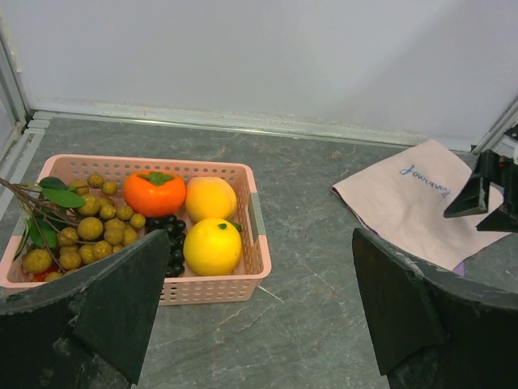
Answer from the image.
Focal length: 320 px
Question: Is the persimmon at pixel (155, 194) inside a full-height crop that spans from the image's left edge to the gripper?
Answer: Yes

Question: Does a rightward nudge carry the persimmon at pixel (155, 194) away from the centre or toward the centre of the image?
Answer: Toward the centre

